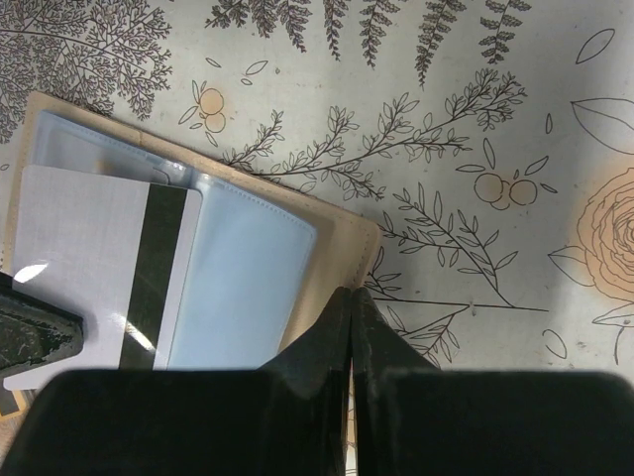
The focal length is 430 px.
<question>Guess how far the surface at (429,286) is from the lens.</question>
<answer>14.3 cm</answer>
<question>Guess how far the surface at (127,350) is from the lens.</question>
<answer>18.8 cm</answer>
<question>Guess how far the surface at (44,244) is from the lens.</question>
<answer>18.8 cm</answer>
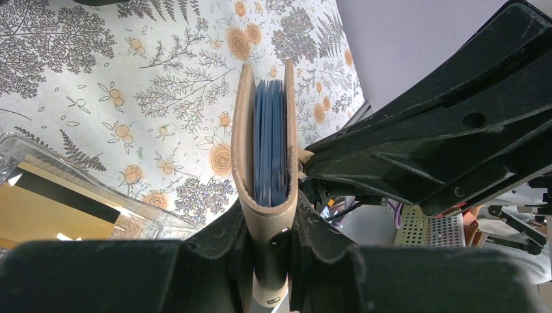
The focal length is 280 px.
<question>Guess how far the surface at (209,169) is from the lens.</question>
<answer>35.3 cm</answer>
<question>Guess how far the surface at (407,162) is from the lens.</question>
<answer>14.8 cm</answer>
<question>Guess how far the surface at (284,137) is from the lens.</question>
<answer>9.4 cm</answer>
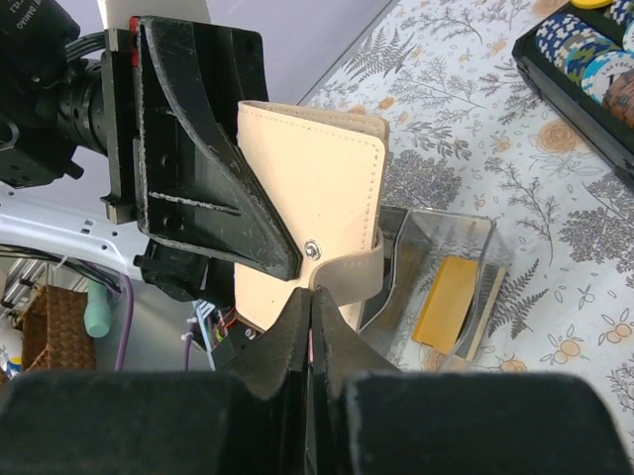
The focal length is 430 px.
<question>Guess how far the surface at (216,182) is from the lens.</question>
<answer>19.6 cm</answer>
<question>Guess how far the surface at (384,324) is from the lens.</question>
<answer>42.2 cm</answer>
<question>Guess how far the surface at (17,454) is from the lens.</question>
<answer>3.0 cm</answer>
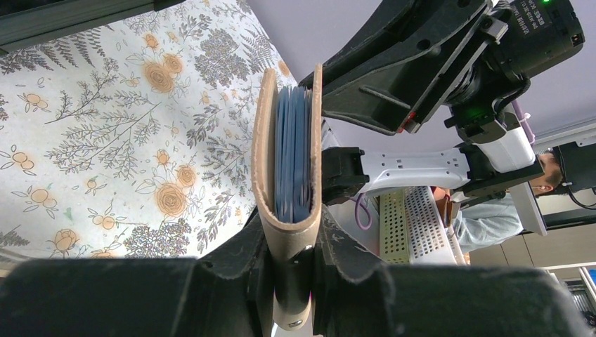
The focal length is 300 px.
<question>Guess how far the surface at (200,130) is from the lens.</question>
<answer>44.4 cm</answer>
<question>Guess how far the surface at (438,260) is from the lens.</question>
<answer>70.9 cm</answer>
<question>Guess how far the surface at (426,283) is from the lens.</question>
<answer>3.2 cm</answer>
